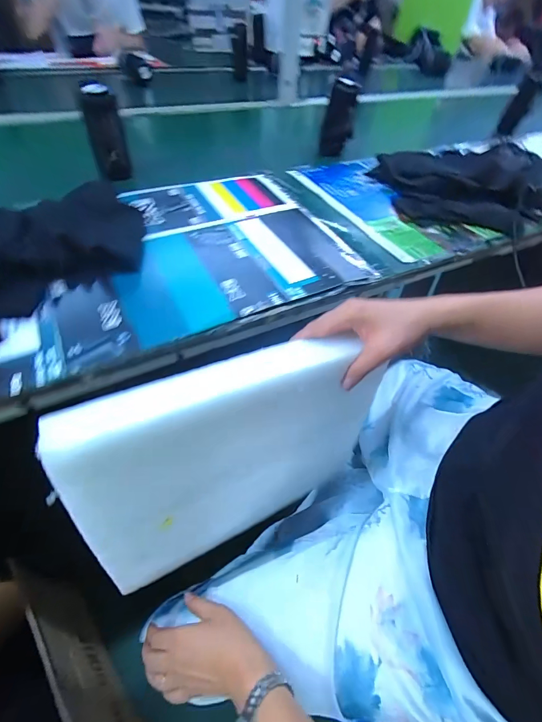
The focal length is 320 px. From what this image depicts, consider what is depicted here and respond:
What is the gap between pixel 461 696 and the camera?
11.59 inches

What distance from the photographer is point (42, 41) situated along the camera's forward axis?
1154mm

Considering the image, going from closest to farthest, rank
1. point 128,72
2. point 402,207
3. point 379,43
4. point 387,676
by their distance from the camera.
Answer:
point 387,676
point 402,207
point 128,72
point 379,43

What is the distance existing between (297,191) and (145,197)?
277 mm

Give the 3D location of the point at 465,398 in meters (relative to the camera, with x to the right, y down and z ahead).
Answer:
(0.292, 0.056, 0.488)

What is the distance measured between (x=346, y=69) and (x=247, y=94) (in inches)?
33.44

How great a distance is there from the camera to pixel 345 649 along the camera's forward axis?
33.8 cm

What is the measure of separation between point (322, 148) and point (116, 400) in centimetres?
88.5

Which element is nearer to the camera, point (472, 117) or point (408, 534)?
point (408, 534)

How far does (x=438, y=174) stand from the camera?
636mm

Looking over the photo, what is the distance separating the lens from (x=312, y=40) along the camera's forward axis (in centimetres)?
133.0

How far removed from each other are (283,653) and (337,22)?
2.05 m

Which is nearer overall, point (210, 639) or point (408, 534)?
point (210, 639)

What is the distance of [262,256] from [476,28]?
2.23 m

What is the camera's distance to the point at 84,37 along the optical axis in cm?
112.3

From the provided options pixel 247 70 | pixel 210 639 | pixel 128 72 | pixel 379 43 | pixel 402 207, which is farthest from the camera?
pixel 379 43

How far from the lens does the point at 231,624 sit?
0.37 metres

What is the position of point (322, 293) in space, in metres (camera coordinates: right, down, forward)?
(0.070, -0.092, 0.443)

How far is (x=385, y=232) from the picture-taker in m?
0.56

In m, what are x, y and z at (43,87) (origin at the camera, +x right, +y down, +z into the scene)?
(-0.713, -0.858, 1.019)

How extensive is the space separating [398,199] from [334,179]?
13.8cm

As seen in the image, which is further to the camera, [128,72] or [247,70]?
[247,70]

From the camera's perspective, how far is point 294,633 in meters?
0.36
